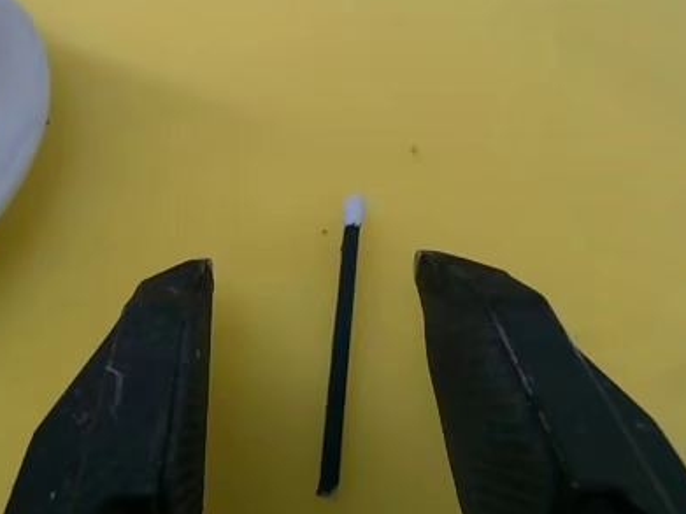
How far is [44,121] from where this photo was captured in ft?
0.380

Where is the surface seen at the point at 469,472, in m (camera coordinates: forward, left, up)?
(0.080, -0.014, -0.024)

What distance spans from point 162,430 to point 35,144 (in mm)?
71

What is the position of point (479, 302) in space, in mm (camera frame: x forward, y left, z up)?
(82, -16, -5)

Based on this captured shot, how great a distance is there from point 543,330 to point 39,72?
0.327ft

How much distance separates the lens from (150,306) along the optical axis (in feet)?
0.264

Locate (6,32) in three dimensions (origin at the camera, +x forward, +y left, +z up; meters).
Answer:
(0.126, 0.067, 0.044)

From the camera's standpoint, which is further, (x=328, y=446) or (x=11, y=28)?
(x=11, y=28)

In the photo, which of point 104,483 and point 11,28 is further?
point 11,28

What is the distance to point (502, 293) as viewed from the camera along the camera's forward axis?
0.276ft

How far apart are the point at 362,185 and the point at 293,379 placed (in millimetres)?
43

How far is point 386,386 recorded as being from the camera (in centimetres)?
10.4

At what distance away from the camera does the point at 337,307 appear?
11.1 cm

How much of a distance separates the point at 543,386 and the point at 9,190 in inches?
3.34

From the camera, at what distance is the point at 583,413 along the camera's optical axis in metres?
0.068

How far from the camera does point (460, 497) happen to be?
86mm

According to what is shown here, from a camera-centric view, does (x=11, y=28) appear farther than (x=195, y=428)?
Yes

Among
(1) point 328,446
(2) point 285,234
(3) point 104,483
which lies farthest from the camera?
(2) point 285,234

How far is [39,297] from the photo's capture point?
10.7 centimetres

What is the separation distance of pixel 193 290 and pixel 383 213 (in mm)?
50

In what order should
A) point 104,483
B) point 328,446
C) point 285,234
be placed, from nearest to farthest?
1. point 104,483
2. point 328,446
3. point 285,234

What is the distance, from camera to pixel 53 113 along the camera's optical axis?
0.133 meters

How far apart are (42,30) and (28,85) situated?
0.037 meters
